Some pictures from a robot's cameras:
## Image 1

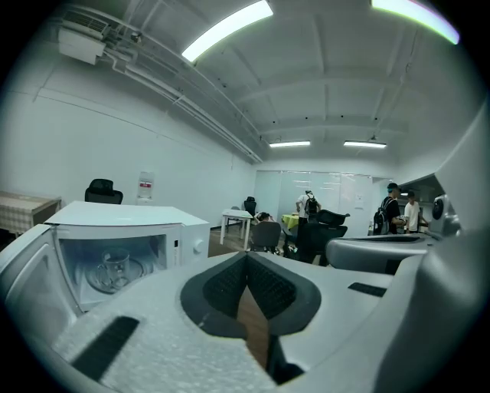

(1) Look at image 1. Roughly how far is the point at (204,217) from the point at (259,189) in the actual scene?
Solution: 8.4 feet
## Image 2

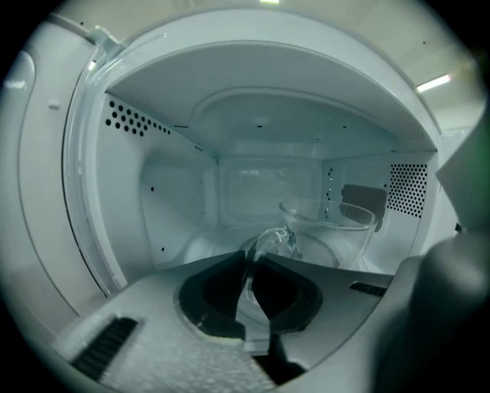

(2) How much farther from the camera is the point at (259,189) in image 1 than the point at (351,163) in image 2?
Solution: 14.9 feet
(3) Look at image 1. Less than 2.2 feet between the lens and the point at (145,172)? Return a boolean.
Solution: false
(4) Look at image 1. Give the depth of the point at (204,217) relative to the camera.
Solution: 9.9 feet
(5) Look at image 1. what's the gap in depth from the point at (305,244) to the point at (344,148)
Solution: 6.8 feet
